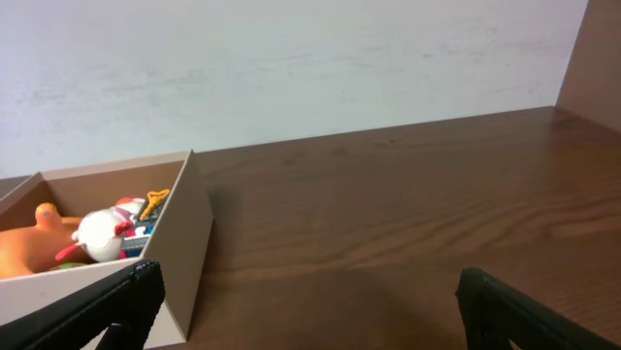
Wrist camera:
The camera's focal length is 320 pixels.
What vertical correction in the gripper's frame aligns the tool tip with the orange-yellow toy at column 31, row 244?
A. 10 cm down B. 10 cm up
A.
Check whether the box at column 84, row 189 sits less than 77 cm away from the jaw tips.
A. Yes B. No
A.
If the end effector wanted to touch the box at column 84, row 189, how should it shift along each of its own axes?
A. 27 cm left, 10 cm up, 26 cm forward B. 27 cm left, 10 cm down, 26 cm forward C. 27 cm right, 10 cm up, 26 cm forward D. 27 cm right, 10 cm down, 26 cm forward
B.
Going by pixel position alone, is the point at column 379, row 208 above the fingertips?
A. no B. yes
B.
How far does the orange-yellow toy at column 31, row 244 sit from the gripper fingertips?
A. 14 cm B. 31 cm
B.
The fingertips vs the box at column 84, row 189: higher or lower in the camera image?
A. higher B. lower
B.
